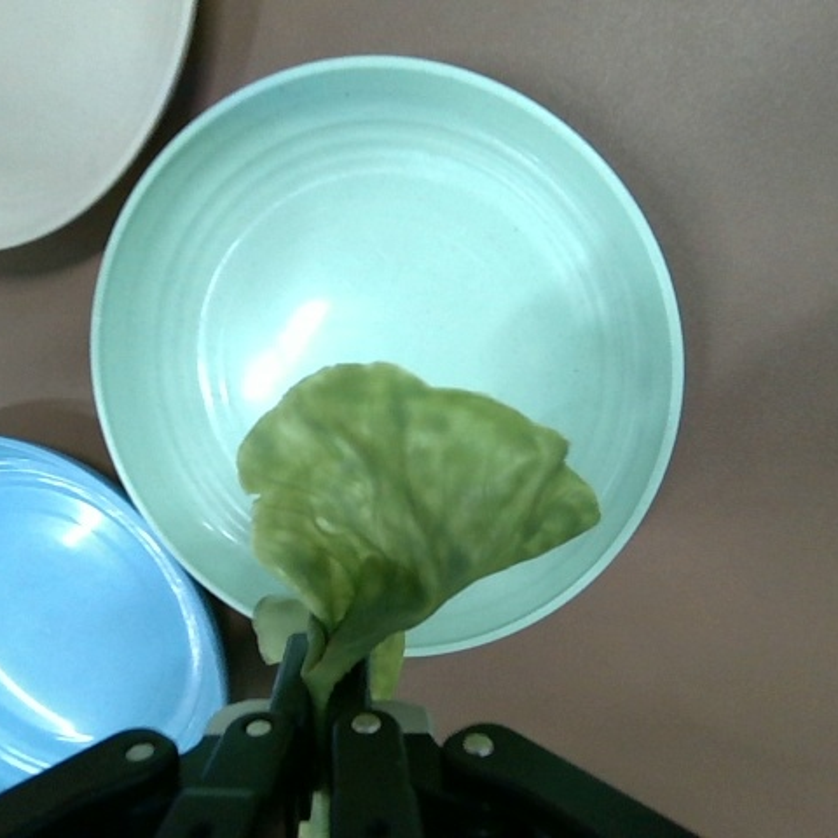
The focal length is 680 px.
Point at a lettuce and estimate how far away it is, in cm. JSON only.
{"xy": [398, 489], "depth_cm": 14.7}
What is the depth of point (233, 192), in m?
0.230
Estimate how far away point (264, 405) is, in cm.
25.5
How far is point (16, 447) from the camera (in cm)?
26.1
